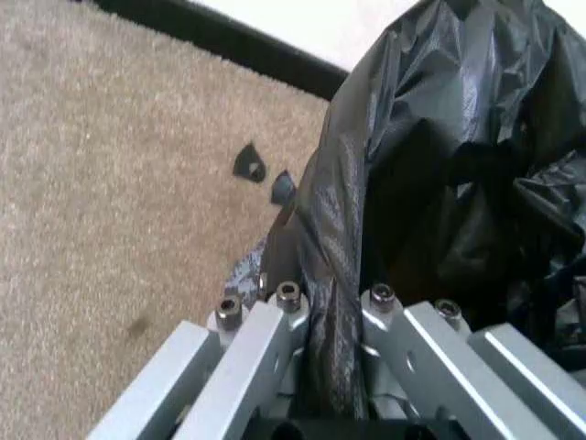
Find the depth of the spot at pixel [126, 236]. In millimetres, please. It's about 315 millimeters away.
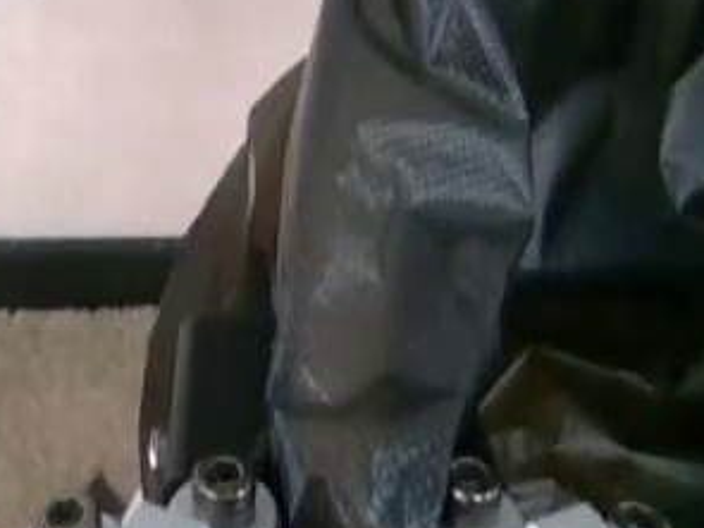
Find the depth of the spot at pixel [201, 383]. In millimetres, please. It's about 106 millimeters away.
